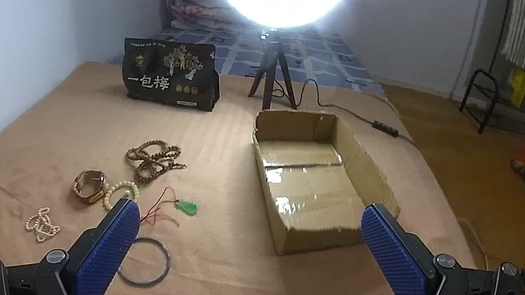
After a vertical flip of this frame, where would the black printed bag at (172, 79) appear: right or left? left
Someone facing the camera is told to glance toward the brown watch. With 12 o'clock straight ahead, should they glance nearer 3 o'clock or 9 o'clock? 3 o'clock
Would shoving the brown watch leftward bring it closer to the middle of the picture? no
